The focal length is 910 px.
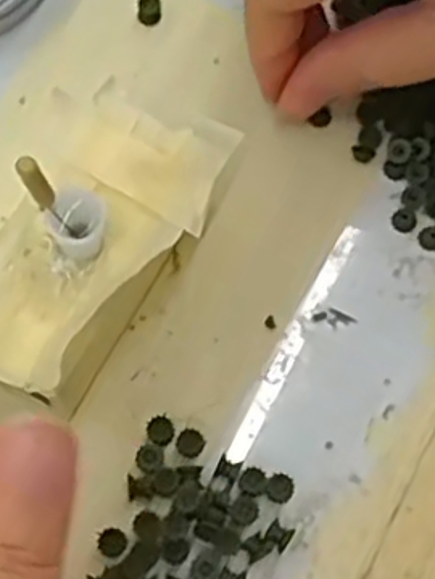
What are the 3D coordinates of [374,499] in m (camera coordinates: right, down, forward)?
(0.043, 0.057, 0.245)

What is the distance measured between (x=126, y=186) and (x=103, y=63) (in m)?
0.066

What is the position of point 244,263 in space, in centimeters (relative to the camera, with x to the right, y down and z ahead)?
(0.8, -0.7, 26.6)

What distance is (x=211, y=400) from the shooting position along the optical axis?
25.1 centimetres

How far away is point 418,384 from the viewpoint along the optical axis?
10.11 inches

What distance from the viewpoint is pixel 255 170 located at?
275 mm

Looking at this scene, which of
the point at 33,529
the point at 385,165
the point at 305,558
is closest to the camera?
the point at 33,529

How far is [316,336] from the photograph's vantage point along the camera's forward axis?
0.260m

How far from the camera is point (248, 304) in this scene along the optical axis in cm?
26.2

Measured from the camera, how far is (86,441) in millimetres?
246

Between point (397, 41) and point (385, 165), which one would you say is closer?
point (397, 41)

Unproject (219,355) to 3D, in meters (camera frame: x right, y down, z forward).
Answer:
(0.001, 0.019, 0.256)

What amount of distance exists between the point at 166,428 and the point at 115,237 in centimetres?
5.4

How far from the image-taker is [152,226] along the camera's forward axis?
0.766 ft

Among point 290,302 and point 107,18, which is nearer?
point 290,302

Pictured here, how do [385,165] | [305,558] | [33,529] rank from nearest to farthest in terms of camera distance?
[33,529] < [305,558] < [385,165]

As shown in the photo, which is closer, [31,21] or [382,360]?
[382,360]

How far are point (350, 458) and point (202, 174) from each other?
87 mm

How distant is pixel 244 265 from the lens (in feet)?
0.872

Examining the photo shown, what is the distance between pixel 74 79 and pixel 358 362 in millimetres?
121

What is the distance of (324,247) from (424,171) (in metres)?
0.037

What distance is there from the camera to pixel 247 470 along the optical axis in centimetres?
24.3

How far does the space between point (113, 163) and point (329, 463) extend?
9.9 centimetres
